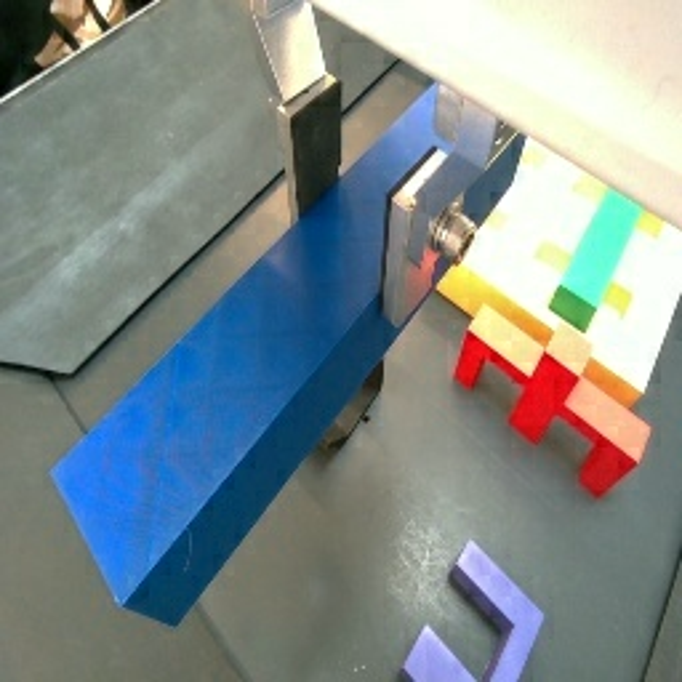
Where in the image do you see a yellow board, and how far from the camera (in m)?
(547, 227), 0.45m
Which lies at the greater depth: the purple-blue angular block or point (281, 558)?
point (281, 558)
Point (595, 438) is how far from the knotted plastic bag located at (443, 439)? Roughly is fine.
not found
